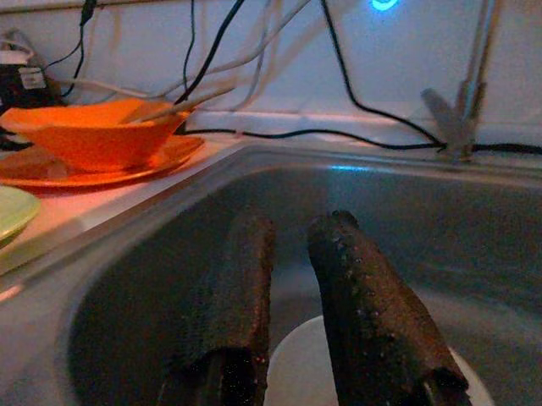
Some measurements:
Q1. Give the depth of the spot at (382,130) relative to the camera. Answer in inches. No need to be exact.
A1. 18 in

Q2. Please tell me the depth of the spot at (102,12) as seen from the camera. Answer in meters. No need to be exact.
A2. 0.54 m

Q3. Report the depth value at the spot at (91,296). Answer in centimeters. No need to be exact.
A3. 19 cm

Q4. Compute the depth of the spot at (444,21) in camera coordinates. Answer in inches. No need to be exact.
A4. 15 in

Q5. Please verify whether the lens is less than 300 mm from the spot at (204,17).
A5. No

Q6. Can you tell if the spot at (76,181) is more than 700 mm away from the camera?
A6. No

